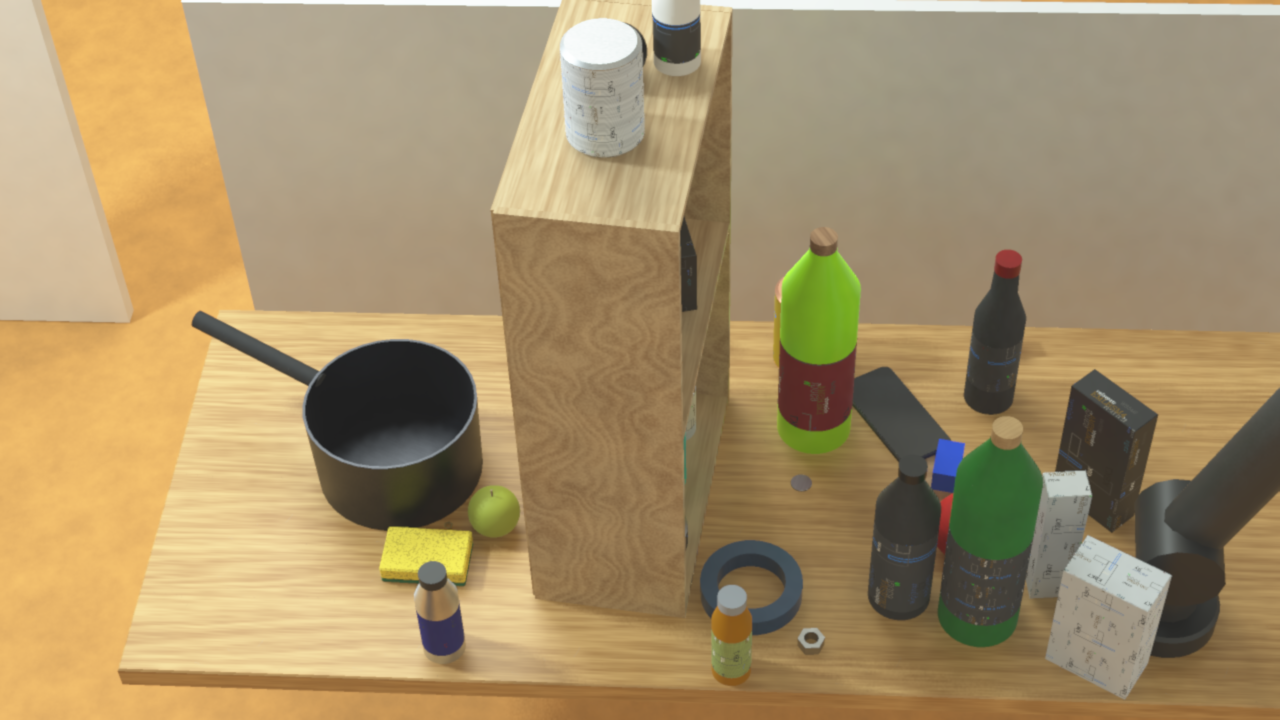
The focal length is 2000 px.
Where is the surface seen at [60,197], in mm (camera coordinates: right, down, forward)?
(-926, -260, 3195)

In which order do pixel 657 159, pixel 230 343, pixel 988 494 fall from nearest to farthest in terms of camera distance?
pixel 657 159 < pixel 988 494 < pixel 230 343

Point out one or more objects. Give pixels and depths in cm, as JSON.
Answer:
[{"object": "bottle", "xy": [439, 614], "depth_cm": 211.1}, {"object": "phone", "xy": [896, 414], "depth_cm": 239.6}]

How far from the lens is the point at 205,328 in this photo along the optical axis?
234.7 centimetres

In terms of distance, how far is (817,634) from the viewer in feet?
7.129

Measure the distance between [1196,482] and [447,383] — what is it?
87.3 centimetres

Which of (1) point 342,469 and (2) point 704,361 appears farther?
(2) point 704,361

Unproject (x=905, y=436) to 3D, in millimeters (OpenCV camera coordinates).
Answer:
(315, 91, 2371)

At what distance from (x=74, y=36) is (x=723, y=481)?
2.168 metres

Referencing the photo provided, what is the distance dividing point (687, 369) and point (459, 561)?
37.6 cm

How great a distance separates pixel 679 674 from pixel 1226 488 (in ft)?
1.984

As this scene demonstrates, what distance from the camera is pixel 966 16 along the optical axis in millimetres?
2352

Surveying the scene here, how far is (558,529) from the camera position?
83.99 inches

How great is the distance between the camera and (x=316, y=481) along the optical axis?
7.740ft

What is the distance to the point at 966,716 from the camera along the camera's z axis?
2.820m

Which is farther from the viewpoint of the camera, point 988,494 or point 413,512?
point 413,512

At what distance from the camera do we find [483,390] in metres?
2.452

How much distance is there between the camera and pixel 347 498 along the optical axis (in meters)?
2.281
